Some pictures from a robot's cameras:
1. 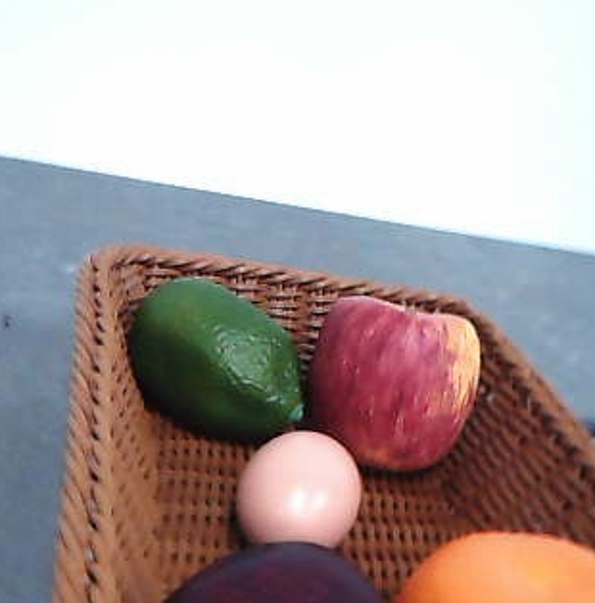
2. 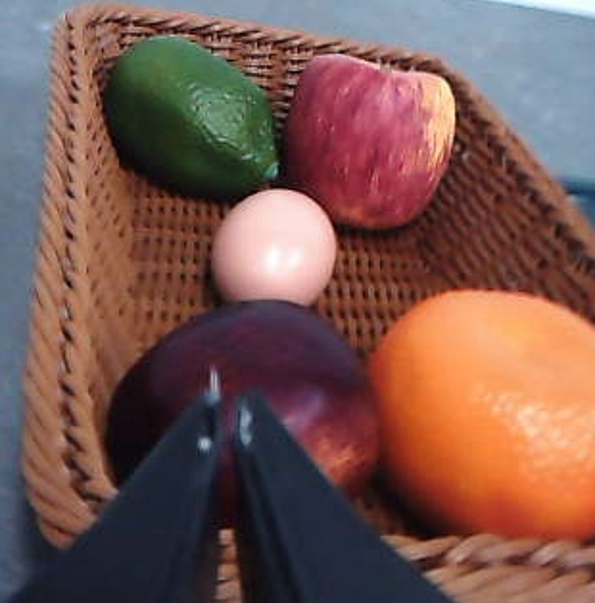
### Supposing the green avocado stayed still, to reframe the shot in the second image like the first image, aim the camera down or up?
up

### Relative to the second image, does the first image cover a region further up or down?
up

